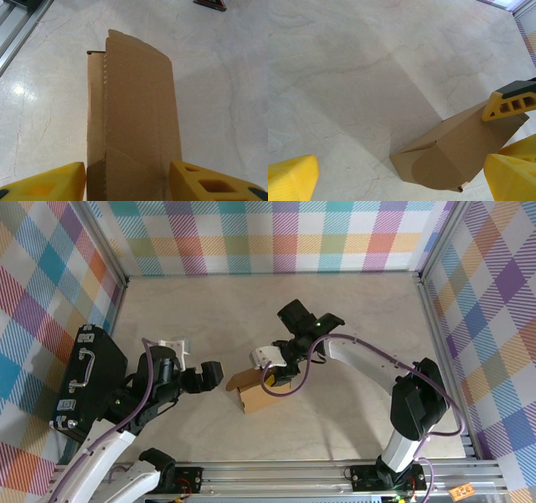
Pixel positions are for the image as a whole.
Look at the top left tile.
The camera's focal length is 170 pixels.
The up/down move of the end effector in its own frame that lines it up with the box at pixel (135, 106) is 3cm up.
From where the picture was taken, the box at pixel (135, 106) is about 10cm away.
